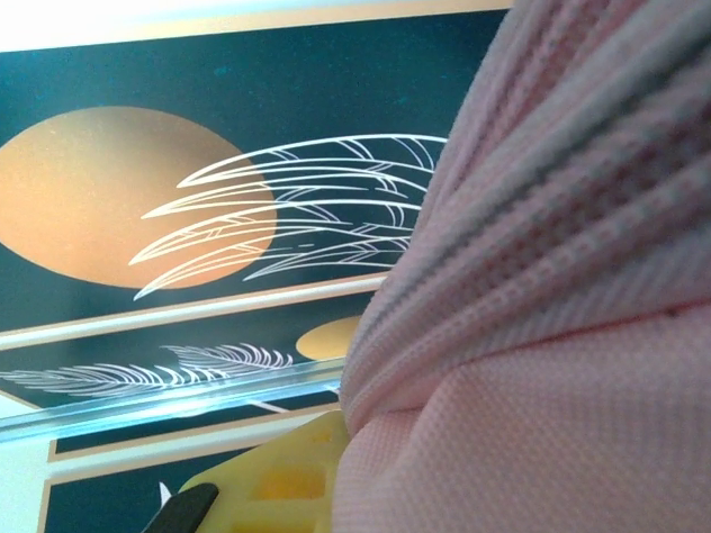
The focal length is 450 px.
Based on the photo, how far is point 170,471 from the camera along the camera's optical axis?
682 mm

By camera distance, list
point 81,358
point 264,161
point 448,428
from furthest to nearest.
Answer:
point 81,358, point 264,161, point 448,428

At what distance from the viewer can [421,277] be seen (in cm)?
7.0

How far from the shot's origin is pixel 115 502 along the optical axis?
658mm

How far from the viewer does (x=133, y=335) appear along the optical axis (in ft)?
1.788

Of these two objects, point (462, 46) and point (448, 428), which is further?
point (462, 46)

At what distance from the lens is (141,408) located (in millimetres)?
712

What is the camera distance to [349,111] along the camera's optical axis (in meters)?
0.327

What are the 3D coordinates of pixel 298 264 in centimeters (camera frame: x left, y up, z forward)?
(6.2, 0.2, 48.7)

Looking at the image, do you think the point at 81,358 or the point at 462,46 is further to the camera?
the point at 81,358

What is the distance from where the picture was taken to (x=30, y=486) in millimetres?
666

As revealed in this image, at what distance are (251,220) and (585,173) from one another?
37.5 centimetres

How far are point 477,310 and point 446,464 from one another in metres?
0.022

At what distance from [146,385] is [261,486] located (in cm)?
71.1

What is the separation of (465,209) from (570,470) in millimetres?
37

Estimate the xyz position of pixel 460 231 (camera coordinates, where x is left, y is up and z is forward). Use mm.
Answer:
(-16, 5, 66)

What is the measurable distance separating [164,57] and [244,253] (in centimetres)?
21.6

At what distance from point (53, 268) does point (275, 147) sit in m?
0.246

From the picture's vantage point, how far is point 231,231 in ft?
1.363

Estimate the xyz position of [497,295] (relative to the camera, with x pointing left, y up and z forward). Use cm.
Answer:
(-2.1, -0.4, 6.5)

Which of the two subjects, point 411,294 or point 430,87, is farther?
point 430,87

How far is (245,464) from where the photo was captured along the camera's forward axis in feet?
0.224

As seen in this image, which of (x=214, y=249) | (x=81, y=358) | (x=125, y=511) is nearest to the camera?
(x=214, y=249)
